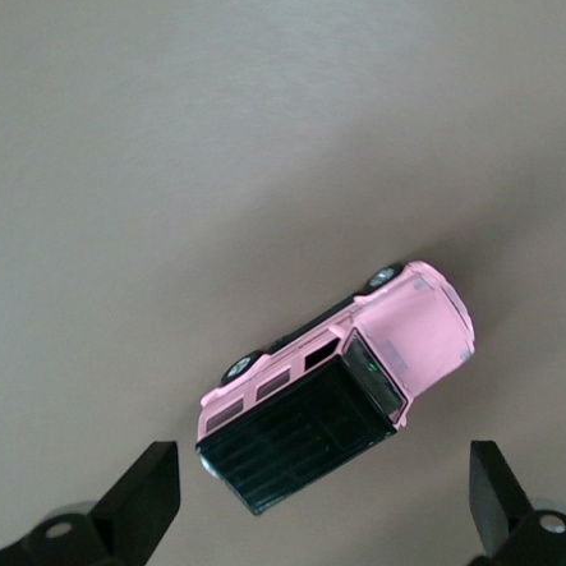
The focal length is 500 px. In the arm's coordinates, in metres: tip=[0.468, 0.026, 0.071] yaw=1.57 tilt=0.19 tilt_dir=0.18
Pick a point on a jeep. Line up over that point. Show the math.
Jeep: at (335, 385)
Spot straight below the gripper: (327, 401)
Gap right in the picture ≈ 0.003 m
Gap up in the picture ≈ 0.007 m
Picture right, in the arm's axes = (cos(yaw), sin(yaw)) = (cos(1.57), sin(1.57)) = (0.001, 1.000)
Picture up, in the arm's axes = (-sin(yaw), cos(yaw)) = (-1.000, 0.001)
Move = gap right × picture right + gap up × picture up = 0.003 × (0.001, 1.000) + 0.007 × (-1.000, 0.001) = (-0.007, 0.003) m
Target = tip + move = (0.468, 0.026) + (-0.007, 0.003) = (0.461, 0.029) m
Distance to move = √((-0.007)² + 0.003²) = 0.008 m
Lined up to begin with (within 0.02 m)? 0.008 < 0.02, so yes
